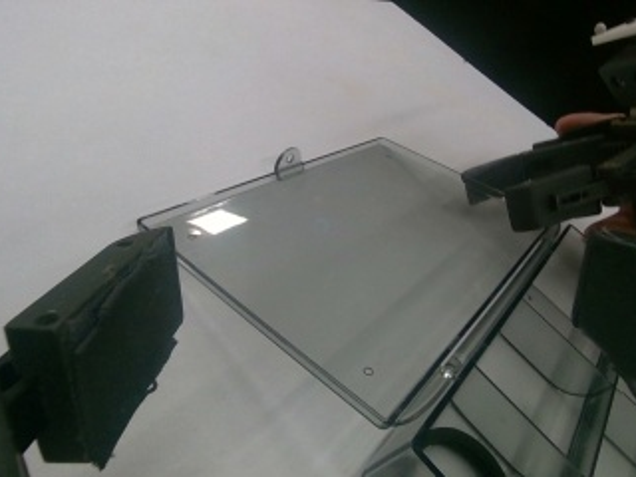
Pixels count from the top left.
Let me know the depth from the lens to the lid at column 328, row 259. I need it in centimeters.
Roughly 20.9cm from the viewpoint.
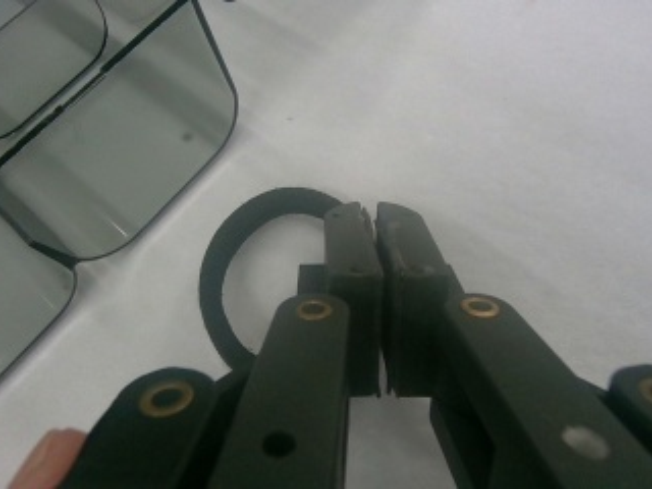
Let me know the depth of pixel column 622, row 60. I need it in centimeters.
Roughly 12.4cm from the viewpoint.
